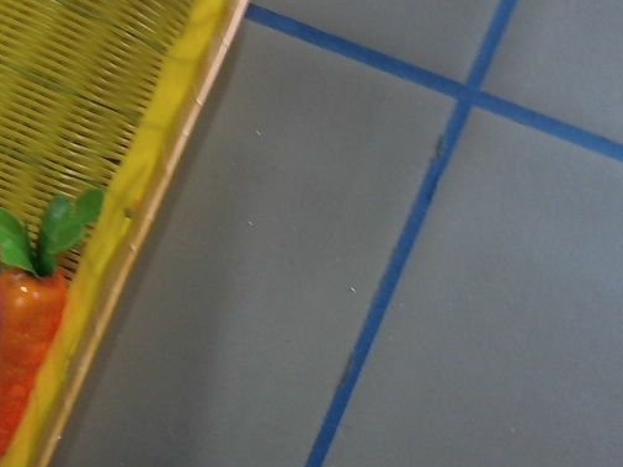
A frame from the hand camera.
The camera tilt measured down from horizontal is 81°.
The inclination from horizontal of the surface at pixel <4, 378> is 13°.
